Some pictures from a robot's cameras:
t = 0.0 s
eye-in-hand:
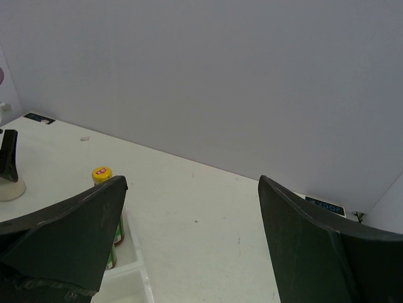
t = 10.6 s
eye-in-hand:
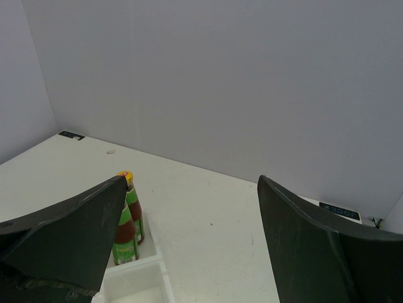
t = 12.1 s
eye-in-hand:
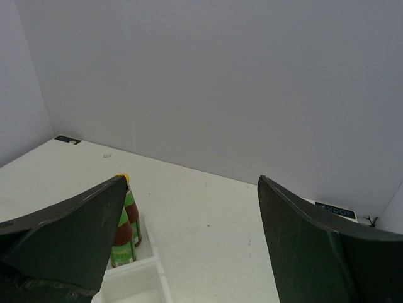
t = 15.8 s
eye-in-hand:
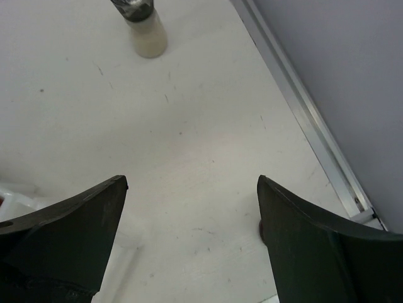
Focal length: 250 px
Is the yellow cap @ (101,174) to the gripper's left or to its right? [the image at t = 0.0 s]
left
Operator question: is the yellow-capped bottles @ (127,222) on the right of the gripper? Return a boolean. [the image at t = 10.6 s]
false
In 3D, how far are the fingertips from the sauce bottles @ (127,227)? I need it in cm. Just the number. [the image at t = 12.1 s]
37.9
